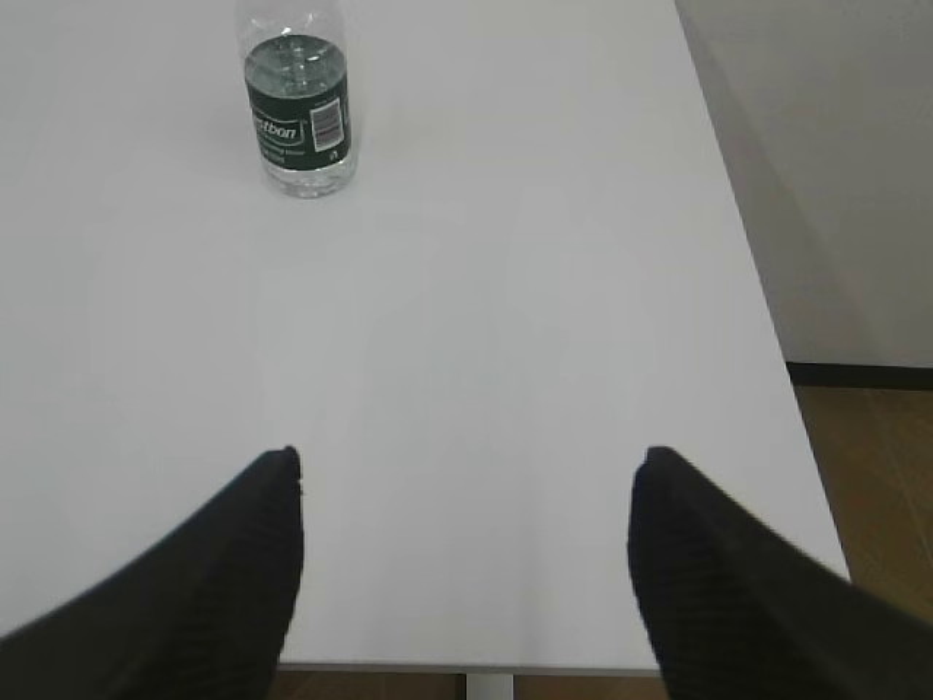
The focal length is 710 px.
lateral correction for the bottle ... left
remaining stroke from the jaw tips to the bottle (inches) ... 13
